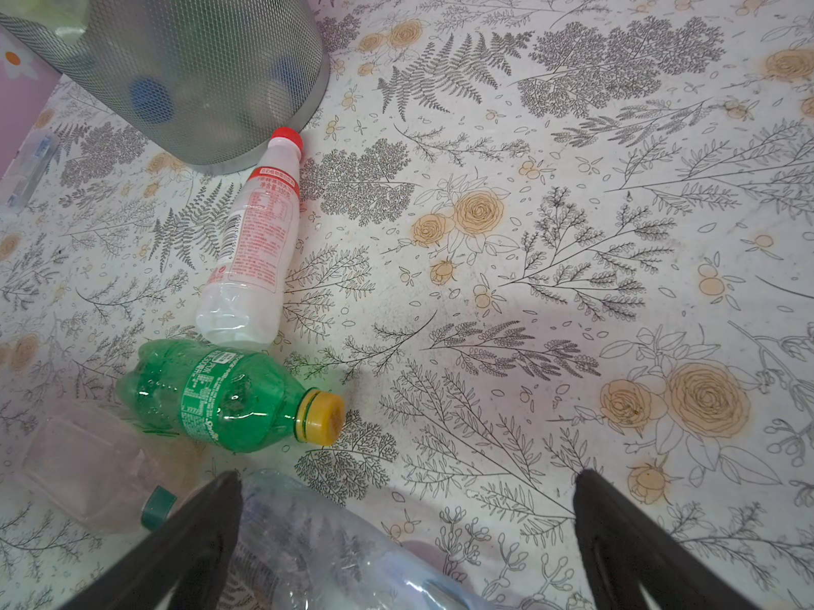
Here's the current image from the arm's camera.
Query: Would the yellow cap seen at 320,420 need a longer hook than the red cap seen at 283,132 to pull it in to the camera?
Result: no
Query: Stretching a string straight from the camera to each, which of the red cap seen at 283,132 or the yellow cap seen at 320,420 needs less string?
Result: the yellow cap
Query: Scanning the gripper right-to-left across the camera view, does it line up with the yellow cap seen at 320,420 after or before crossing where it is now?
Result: after
